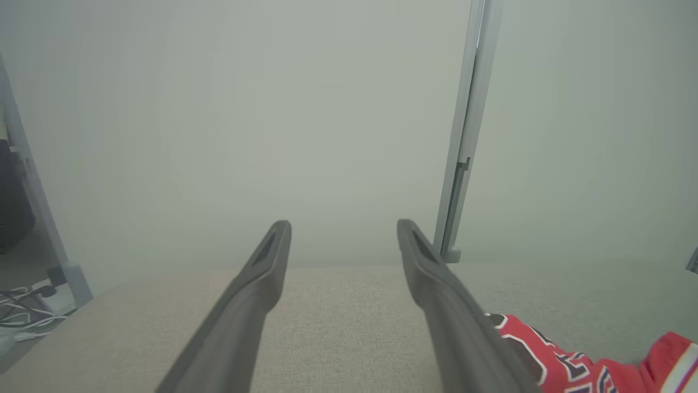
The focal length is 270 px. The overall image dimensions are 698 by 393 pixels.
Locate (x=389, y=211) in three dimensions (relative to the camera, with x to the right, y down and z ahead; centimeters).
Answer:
(10.5, 1.0, 71.1)

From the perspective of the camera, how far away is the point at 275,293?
8.4 centimetres

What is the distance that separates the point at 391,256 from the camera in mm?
759

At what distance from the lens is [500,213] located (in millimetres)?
756

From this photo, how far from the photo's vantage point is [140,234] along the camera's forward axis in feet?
2.123

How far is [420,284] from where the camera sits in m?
0.081

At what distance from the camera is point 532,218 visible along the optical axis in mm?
772

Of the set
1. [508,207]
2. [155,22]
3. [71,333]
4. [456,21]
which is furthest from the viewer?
[508,207]

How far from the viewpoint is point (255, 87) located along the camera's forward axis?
1.867 ft

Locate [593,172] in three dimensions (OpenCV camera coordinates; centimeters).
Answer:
(69.2, -9.9, 73.8)

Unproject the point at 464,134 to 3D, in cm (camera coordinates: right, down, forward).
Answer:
(28.9, -18.4, 67.0)

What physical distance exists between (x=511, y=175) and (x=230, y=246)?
0.769 metres

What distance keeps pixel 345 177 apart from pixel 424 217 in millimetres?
246

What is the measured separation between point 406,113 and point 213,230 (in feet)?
1.812

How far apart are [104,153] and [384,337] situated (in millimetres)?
697

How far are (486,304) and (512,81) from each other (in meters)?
0.553

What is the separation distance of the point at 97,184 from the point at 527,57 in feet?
3.416

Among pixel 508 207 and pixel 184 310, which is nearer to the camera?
pixel 184 310

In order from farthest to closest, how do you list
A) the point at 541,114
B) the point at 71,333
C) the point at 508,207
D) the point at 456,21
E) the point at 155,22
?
the point at 508,207
the point at 541,114
the point at 456,21
the point at 155,22
the point at 71,333

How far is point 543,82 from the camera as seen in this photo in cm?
63.8

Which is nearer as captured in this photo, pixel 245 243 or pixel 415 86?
pixel 415 86

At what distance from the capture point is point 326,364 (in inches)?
10.41

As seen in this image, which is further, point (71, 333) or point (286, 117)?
point (286, 117)
